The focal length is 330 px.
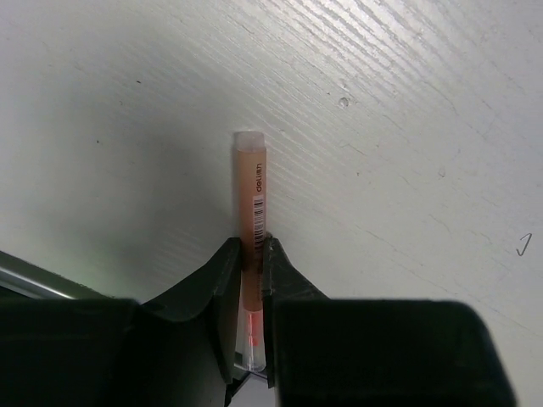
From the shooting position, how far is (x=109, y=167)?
13.2 cm

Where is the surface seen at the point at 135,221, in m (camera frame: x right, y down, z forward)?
(-0.056, 0.006, 0.143)

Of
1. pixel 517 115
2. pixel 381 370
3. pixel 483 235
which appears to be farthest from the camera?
pixel 483 235

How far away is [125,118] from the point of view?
125mm

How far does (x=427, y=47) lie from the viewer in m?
0.120

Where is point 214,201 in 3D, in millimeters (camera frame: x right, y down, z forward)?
(-21, -2, 140)

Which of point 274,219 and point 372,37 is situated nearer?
point 372,37

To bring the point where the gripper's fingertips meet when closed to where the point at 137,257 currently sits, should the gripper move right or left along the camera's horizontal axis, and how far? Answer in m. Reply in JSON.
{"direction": "left", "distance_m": 0.052}

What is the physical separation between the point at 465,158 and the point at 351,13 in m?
0.075

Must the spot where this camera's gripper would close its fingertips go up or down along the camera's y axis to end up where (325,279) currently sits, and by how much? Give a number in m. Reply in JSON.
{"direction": "down", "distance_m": 0.018}

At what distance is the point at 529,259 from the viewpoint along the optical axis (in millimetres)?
162

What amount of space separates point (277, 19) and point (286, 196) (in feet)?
0.217

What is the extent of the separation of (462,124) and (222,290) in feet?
0.377

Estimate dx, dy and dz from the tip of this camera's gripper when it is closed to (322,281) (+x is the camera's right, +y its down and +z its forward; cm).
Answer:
(3.3, 2.0, 1.1)

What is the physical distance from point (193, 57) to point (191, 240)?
75mm

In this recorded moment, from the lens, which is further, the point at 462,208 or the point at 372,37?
the point at 462,208

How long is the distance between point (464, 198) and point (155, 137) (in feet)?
0.439

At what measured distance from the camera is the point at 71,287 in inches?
6.08

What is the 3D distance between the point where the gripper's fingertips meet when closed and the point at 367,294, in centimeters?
6.5

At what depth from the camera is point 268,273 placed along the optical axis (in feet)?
0.324

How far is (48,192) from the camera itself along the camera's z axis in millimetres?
135

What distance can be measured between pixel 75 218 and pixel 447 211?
0.163m

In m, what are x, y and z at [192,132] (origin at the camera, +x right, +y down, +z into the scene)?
(-0.028, -0.029, 0.128)

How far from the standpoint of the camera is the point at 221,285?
0.295 ft

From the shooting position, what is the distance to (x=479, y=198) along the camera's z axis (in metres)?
0.147

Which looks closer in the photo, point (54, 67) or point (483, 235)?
point (54, 67)

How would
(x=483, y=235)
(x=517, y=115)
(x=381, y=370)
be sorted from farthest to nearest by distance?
(x=483, y=235) > (x=517, y=115) > (x=381, y=370)
